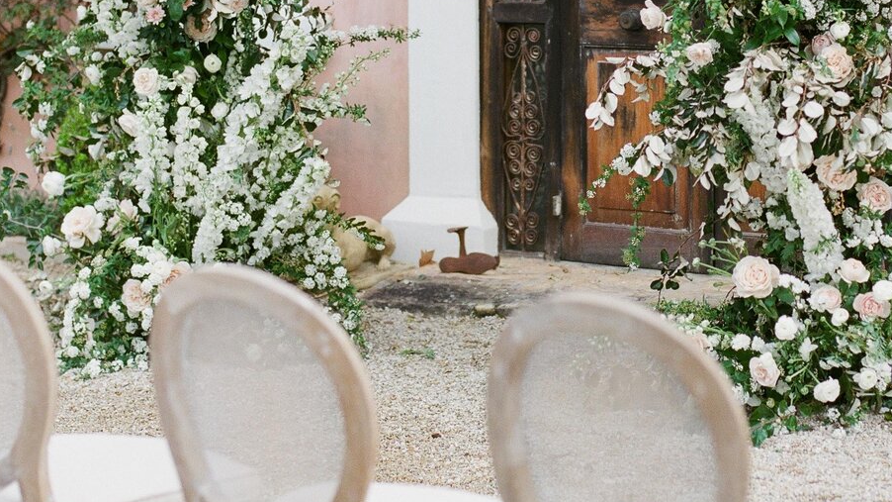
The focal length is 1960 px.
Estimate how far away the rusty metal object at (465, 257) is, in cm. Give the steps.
Edges: (438, 261), (500, 261)
Physical span ≈ 24.1 cm
Apparent span = 500 - 438 = 62 px
Depth = focal length · physical span / apparent span = 1960 · 24.1 / 62 = 761.9 cm
